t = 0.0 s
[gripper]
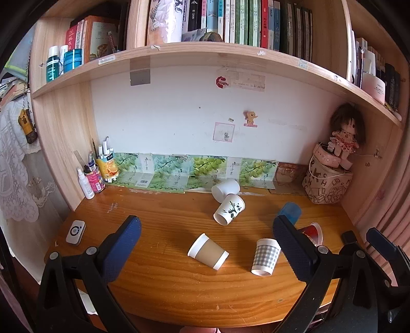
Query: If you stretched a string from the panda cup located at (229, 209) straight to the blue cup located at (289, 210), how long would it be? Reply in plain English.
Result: approx 198 millimeters
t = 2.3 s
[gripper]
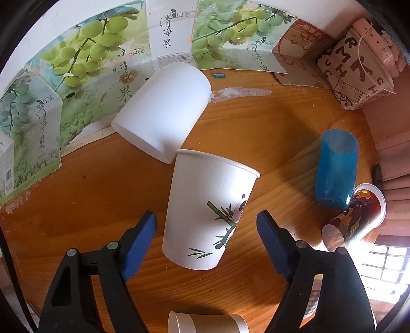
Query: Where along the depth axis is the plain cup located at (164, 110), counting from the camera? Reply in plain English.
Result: Depth: 113 millimeters.
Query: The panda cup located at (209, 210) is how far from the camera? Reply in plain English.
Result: Maybe 98 millimeters.
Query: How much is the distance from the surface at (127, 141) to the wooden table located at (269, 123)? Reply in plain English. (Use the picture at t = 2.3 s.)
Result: Roughly 176 millimeters in a straight line.
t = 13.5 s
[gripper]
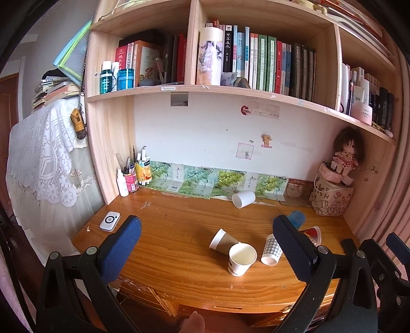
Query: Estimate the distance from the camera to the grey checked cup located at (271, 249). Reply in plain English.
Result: I'd estimate 387 millimeters.
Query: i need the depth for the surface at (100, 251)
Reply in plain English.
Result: 65 millimeters or so.
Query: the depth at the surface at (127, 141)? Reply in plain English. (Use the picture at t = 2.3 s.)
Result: The depth is 156 millimeters.
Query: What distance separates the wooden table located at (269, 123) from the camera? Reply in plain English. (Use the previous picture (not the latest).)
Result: Estimated at 189 millimeters.
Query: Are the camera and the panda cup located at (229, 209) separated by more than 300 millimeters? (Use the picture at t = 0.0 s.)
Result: yes
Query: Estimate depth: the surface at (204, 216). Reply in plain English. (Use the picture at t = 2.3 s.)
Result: 99 millimeters.
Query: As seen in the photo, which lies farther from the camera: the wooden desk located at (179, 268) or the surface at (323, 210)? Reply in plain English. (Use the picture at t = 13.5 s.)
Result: That would be the surface at (323, 210).
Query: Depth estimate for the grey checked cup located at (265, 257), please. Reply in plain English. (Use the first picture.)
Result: Somewhere near 311 millimeters.
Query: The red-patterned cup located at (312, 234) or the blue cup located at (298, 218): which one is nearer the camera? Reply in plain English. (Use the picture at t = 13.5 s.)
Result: The red-patterned cup is closest.
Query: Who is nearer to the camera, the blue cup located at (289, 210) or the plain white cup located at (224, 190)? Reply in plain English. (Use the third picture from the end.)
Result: The blue cup, by the look of it.
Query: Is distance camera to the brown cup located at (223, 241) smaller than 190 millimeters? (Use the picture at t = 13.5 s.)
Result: no
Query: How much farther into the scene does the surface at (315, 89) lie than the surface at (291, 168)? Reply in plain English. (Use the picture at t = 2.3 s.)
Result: Just about 40 millimeters.
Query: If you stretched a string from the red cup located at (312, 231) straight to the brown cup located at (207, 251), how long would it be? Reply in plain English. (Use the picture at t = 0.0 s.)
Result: It comes to 291 millimeters.
